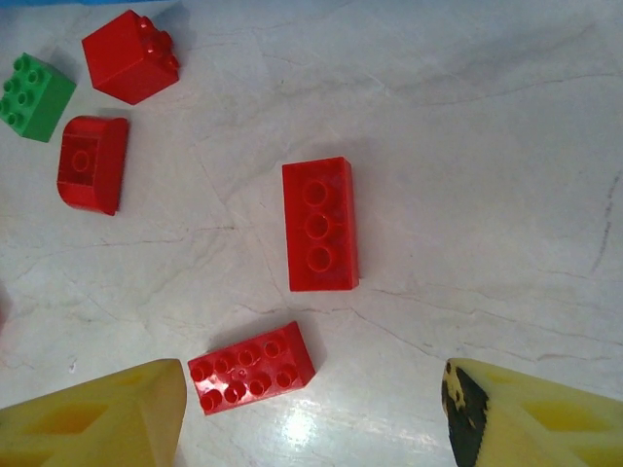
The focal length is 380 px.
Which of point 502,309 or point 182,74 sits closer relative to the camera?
point 502,309

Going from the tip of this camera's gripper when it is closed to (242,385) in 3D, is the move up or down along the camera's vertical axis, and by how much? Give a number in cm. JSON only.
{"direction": "down", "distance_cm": 4.6}

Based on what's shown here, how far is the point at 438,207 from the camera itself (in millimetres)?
190

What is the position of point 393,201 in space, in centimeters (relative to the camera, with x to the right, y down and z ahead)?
(4.5, -1.7, 19.7)

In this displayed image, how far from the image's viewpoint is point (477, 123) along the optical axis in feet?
0.605

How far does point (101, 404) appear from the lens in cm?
7.0

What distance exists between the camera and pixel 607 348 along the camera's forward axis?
6.59 inches

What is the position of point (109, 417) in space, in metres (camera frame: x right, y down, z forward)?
(-0.034, 0.031, 0.065)

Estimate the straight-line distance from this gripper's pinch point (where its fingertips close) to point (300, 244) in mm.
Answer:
103

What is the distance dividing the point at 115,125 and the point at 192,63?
0.062 m

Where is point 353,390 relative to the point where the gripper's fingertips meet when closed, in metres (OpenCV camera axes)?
(0.023, 0.048, 0.110)

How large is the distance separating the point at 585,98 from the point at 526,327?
0.107m

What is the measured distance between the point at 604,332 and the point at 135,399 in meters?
0.191

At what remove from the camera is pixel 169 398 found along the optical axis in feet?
0.277

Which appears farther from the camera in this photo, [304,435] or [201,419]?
[201,419]

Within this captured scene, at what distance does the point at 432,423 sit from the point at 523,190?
0.402ft

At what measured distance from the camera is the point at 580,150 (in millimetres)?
171

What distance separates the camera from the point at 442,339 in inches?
7.44

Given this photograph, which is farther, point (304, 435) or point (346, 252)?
point (304, 435)

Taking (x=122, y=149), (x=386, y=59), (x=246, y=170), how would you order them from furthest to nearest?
1. (x=122, y=149)
2. (x=246, y=170)
3. (x=386, y=59)

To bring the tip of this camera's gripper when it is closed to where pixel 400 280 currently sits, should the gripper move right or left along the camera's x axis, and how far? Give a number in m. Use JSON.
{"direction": "right", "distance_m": 0.046}

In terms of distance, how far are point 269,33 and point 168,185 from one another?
0.358 feet

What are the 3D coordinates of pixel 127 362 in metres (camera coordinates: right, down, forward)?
(-0.119, 0.084, 0.251)

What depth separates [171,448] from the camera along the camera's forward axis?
0.086 meters

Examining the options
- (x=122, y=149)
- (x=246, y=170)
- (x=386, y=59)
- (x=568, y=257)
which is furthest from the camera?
(x=122, y=149)

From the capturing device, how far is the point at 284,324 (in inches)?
8.49

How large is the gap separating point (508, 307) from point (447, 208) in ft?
0.180
